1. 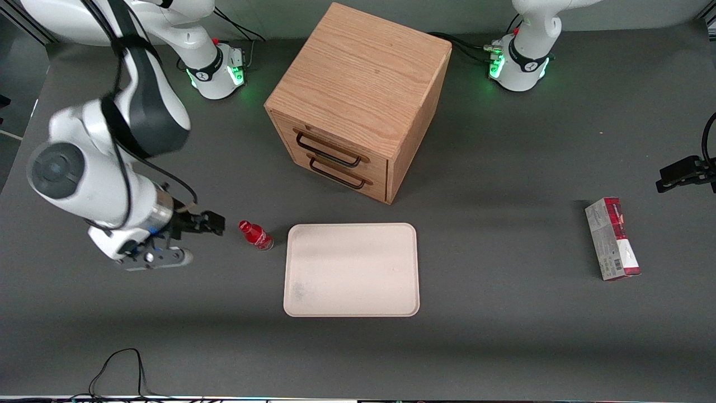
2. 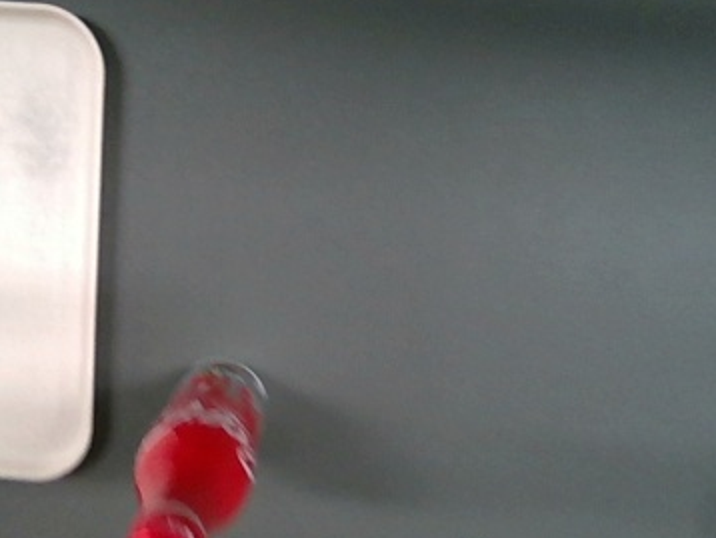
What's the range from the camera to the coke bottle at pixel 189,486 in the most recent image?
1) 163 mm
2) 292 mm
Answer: 2
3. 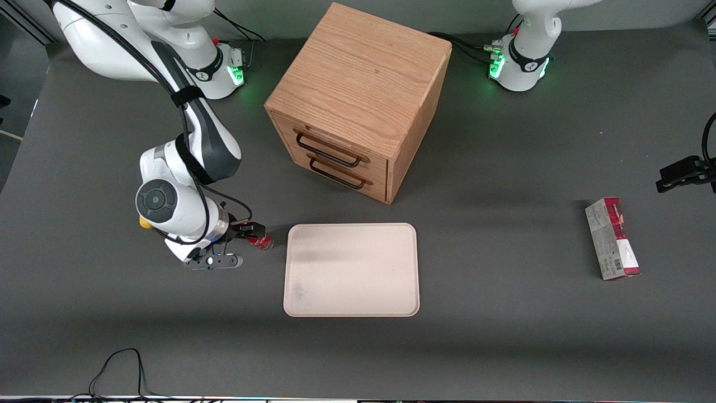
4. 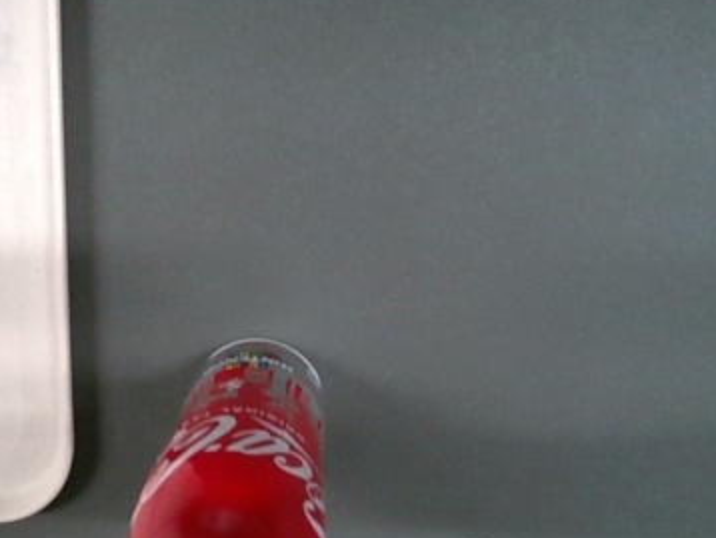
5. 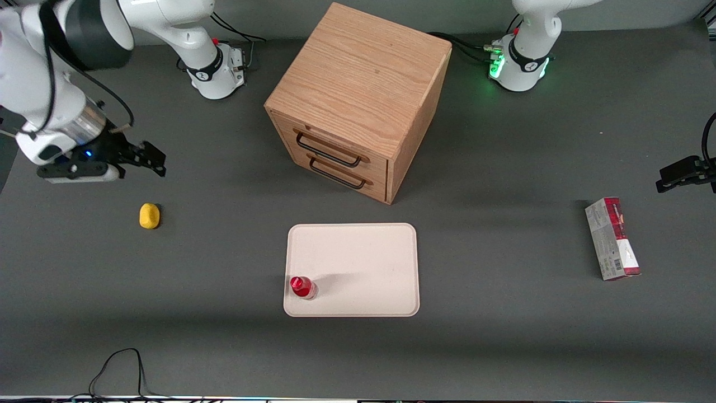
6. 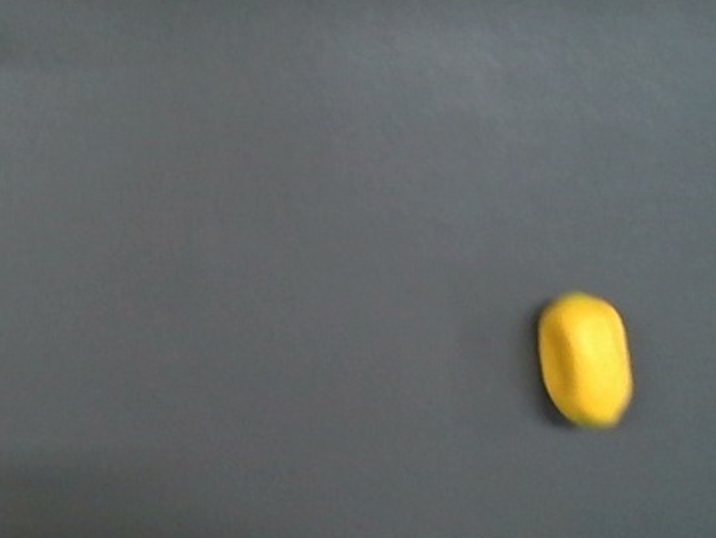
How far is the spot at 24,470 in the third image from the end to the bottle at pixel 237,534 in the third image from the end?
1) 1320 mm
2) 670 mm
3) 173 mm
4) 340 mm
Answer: 3
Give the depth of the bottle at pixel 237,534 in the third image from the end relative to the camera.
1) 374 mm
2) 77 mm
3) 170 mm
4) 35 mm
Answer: 3
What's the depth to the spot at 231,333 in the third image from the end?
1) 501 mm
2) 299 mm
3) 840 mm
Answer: 2
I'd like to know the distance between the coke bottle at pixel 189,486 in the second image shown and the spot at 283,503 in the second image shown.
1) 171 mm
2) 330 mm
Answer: 1
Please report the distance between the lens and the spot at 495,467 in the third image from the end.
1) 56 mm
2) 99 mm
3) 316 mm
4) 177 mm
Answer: 3
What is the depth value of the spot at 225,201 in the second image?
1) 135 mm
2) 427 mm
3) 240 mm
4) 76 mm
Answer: 2
